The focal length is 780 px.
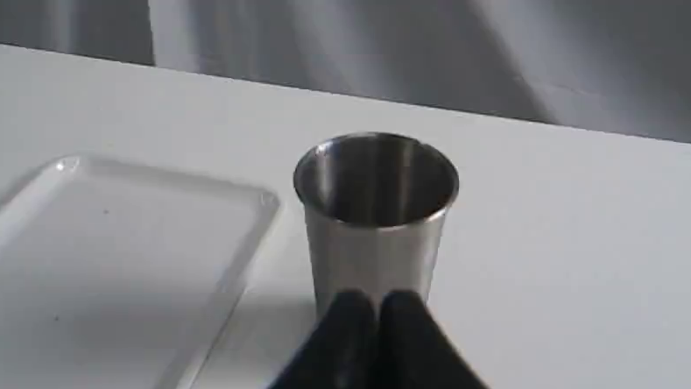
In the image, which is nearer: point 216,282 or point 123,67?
point 216,282

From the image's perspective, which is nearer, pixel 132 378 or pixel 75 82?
pixel 132 378

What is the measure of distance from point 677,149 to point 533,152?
0.126m

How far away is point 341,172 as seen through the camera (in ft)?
1.521

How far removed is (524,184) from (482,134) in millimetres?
77

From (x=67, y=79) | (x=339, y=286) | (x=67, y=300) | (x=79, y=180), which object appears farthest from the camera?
(x=67, y=79)

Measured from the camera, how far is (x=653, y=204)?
0.612 meters

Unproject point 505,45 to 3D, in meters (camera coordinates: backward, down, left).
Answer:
(-1.184, -0.228, -0.244)

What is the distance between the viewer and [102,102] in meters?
0.710

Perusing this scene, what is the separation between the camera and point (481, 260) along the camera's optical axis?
55.4cm

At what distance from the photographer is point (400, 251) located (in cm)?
40.2

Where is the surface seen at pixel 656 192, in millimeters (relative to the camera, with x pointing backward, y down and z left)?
(-625, -2, -250)

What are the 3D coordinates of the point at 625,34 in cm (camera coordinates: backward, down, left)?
(-113.9, -23.5, -41.1)

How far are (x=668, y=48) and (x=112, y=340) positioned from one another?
3.100 feet

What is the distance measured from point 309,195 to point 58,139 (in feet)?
1.038

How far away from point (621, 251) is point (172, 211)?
0.331 m

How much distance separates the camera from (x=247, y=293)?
52.2 cm

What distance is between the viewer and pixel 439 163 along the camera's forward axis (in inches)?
17.37

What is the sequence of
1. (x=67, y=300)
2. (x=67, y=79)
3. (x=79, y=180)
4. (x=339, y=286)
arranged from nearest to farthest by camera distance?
(x=339, y=286), (x=67, y=300), (x=79, y=180), (x=67, y=79)

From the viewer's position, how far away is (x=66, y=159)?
628 millimetres

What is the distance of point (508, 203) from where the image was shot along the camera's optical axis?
0.609m

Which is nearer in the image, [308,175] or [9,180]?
[308,175]

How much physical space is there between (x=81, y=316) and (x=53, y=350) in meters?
0.029
